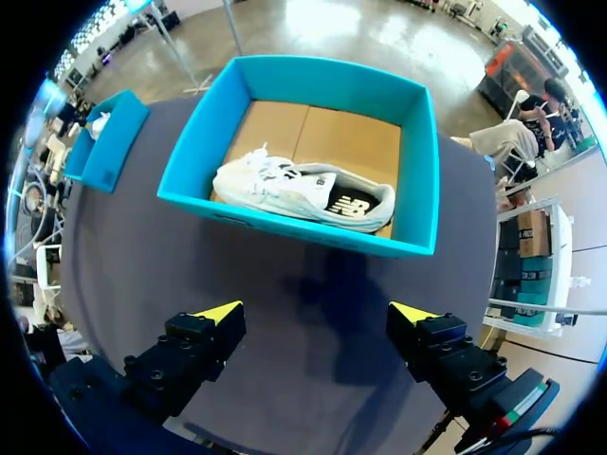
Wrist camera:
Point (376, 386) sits 309 millimetres from the camera.
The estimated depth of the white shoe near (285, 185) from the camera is 253 millimetres.
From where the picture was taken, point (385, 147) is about 370 millimetres away.
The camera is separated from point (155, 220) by 345 millimetres.
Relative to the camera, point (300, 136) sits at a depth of 368 millimetres.
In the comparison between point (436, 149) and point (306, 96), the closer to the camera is point (436, 149).
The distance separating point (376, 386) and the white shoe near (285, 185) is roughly 414 millimetres.
